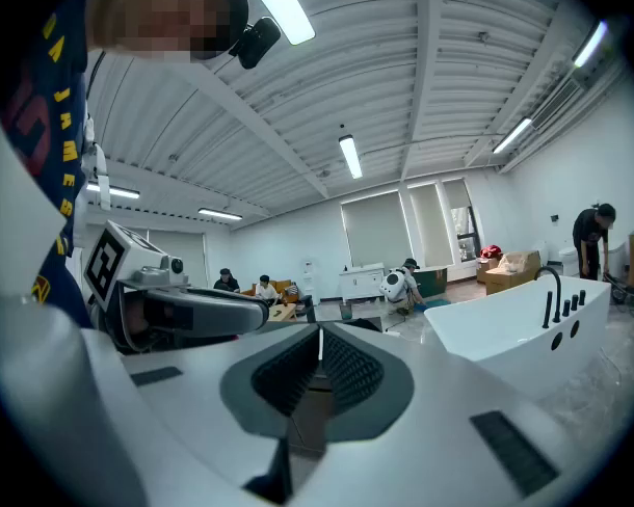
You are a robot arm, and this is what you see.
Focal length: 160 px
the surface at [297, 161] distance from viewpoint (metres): 2.42
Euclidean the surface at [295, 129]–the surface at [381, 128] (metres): 1.33
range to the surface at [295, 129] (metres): 1.81
